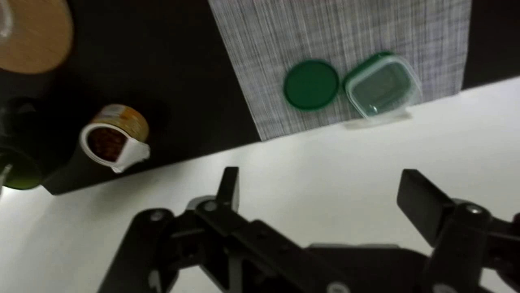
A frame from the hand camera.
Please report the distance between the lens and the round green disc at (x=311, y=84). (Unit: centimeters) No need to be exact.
46 centimeters
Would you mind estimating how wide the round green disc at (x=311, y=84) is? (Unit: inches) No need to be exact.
3 inches
